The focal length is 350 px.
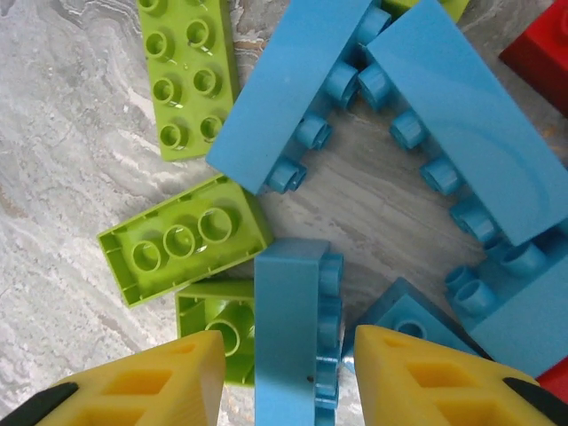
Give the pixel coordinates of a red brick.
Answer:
(540,44)

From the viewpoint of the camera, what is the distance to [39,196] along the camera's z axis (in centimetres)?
15.7

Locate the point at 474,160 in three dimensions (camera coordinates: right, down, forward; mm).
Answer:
(47, -13, 85)

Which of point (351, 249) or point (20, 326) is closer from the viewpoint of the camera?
point (351, 249)

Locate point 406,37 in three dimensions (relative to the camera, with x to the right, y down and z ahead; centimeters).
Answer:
(3.0, -4.3, 8.5)

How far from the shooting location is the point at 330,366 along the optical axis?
106mm

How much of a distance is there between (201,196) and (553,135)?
4.63 inches

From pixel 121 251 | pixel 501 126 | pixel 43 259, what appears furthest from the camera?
pixel 43 259

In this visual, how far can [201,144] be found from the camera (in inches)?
4.92

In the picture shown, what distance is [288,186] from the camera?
10.7 cm

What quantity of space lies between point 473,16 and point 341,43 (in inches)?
2.06

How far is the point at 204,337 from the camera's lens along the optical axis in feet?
0.274

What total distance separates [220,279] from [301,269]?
49 millimetres

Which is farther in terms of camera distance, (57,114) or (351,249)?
(57,114)

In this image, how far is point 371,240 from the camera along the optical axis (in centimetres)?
12.4

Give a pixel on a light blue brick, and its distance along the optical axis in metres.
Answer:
(289, 301), 0.100 metres

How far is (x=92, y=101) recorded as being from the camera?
0.145 m

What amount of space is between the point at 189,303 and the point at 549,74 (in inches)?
5.18

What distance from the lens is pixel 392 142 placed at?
4.66 inches
